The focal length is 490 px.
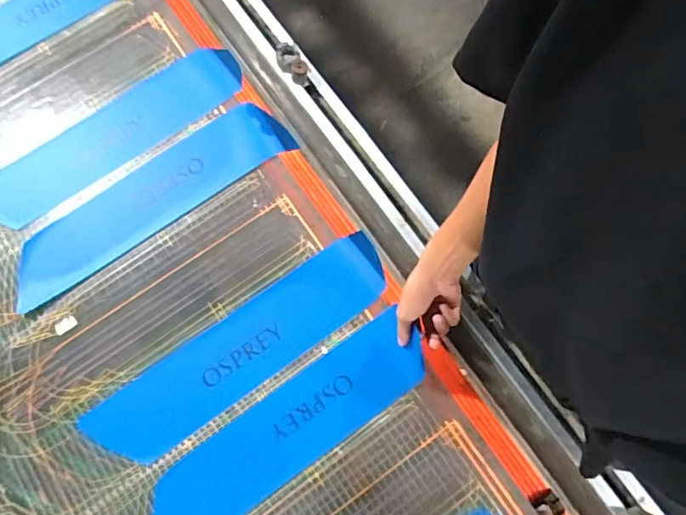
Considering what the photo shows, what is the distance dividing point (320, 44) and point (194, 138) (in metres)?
1.011

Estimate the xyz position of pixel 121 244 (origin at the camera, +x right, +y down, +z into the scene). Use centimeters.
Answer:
(-33.6, -2.2, 72.8)

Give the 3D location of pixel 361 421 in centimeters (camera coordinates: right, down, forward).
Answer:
(2.4, 22.0, 68.1)

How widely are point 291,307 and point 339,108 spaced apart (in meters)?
0.316

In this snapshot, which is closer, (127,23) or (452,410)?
(452,410)

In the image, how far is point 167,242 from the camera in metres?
0.725

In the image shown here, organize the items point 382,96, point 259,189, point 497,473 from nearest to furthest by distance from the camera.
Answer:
point 497,473, point 259,189, point 382,96

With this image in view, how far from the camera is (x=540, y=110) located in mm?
297

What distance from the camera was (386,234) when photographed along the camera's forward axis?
722mm

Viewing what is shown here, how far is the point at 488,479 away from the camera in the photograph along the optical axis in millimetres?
664

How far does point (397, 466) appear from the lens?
26.37 inches

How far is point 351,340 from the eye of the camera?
0.698 meters

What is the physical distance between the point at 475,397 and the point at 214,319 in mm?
535

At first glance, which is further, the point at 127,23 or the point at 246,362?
the point at 127,23

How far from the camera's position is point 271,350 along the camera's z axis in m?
0.700

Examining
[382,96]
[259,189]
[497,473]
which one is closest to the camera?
[497,473]

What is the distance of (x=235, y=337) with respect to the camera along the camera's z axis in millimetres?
700

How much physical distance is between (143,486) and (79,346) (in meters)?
0.213

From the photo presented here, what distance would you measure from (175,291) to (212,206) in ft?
0.448

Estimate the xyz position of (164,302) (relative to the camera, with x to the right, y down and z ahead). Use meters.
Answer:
(-0.262, 0.062, 0.713)

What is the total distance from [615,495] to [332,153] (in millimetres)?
594

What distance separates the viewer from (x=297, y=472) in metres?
0.668
